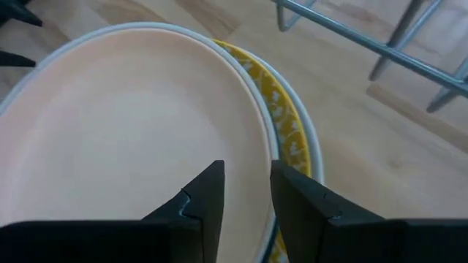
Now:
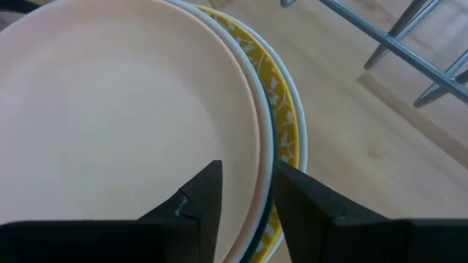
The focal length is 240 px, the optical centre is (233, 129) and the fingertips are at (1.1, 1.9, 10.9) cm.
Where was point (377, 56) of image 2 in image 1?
[381, 67]
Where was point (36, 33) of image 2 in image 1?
[58, 78]
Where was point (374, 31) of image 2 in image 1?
[372, 44]
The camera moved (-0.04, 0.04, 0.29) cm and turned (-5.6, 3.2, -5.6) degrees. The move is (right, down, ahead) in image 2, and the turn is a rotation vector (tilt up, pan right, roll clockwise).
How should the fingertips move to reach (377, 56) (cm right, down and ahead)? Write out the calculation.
In image 1: (381, 67)
Lens distortion: small
Without the rotation = (381, 67) rotated by (5.6, -3.2, 5.6) degrees = (373, 58)
Parallax in x = 373 - 377 = -4 px, too small to triangulate
Depth: about 18.4 cm
Right of the camera: about 11.2 cm
Down from the camera: about -5.7 cm
From the fingertips = (right, down, depth) - fingertips = (11.2, -5.7, 18.4) - (1.1, 1.9, 10.9) = (10.1, -7.6, 7.5) cm
If I closed now, would that point be between the fingertips? no
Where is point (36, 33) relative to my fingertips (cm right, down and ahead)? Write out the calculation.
In image 1: (58, 78)
Lens distortion: small
Without the rotation = (58, 78) rotated by (5.6, -3.2, 5.6) degrees = (38, 31)
Parallax in x = 38 - 36 = 2 px, too small to triangulate
Depth: about 14.7 cm
Right of the camera: about -12.2 cm
Down from the camera: about -6.0 cm
From the fingertips = (right, down, depth) - fingertips = (-12.2, -6.0, 14.7) - (1.1, 1.9, 10.9) = (-13.3, -7.9, 3.8) cm
If I closed now, would that point be between the fingertips? no
